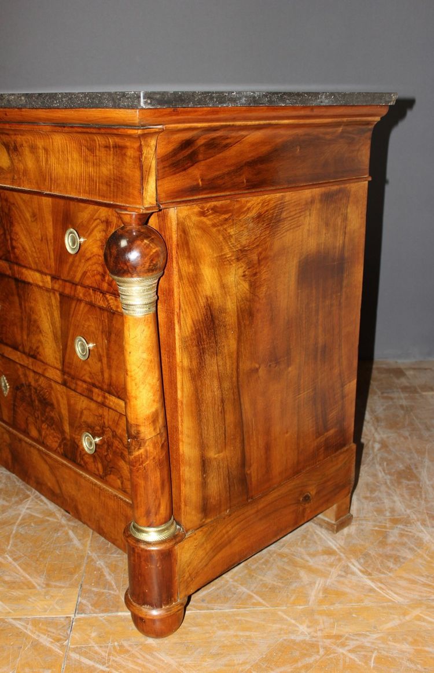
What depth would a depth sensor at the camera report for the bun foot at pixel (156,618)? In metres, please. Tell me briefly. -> I'd estimate 2.01 meters.
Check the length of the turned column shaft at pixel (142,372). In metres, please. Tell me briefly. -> around 0.56 meters
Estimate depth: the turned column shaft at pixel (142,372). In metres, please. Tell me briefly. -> Around 1.88 meters.
